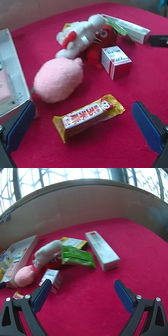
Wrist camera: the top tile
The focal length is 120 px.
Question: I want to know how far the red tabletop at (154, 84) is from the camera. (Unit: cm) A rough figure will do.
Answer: 19 cm.

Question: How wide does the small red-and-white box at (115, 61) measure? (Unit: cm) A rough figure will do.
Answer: 4 cm.

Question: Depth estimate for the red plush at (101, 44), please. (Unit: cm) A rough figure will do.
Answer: 23 cm.

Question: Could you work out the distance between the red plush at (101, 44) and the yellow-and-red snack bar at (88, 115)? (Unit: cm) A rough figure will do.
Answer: 15 cm.

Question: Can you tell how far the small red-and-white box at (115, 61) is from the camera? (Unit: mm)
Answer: 184 mm.

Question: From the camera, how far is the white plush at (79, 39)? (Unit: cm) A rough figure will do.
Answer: 20 cm.

